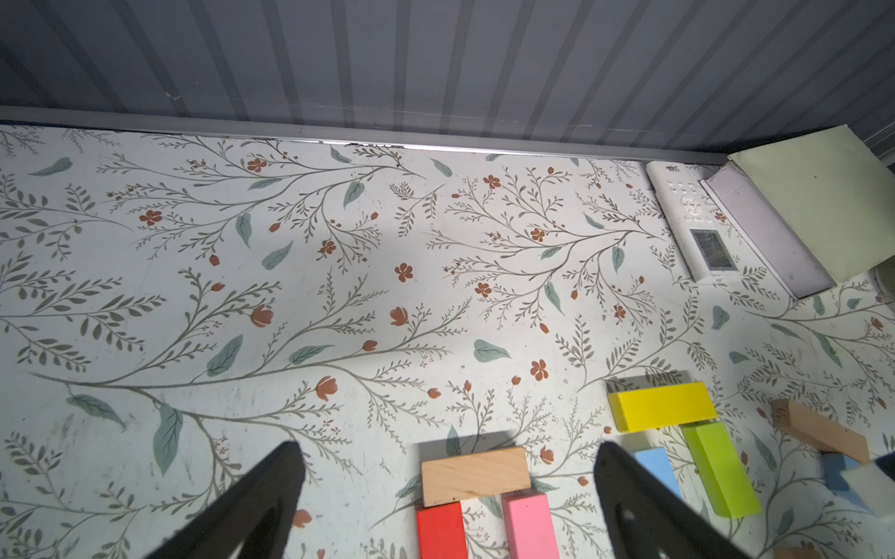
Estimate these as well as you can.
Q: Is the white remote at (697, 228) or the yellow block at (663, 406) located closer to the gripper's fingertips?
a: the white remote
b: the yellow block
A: b: the yellow block
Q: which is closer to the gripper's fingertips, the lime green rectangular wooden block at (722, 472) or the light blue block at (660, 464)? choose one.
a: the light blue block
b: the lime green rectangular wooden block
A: a: the light blue block
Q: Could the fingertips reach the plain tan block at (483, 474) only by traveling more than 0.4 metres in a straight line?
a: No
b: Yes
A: a: No
